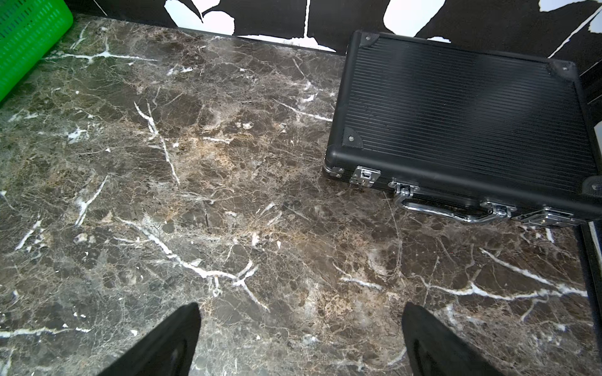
Operator: From this vantage point, how far off is the black case located at [455, 114]?
[A] 2.6 inches [B] 19.6 inches [C] 10.0 inches [D] 5.1 inches
Robot: C
Operator: From this vantage point, how far off is the point at [246, 219]?
[A] 6.7 inches [B] 10.8 inches
Robot: B
Operator: From this vantage point, how far off is the point at [50, 352]?
[A] 28.0 inches [B] 13.0 inches [C] 8.9 inches [D] 19.1 inches
Robot: C
Operator: From this vantage point, how far off is the point at [363, 347]?
[A] 9.0 inches [B] 15.2 inches [C] 25.6 inches
Robot: A
Operator: From this vantage point, how far off is the point at [63, 311]?
[A] 6.2 inches [B] 2.7 inches [C] 9.4 inches [D] 4.0 inches
Robot: C
Operator: From this vantage point, how far off is the point at [311, 361]?
[A] 8.8 inches [B] 14.5 inches
Robot: A
Operator: Is the point at [498, 94] at a shallower depth than the point at [81, 139]?
[A] Yes [B] No
Robot: A
Operator: Taking depth into account, what's the distance between the point at [246, 219] and the black case located at [455, 114]?
[A] 6.6 inches [B] 11.2 inches [C] 19.1 inches
Robot: B
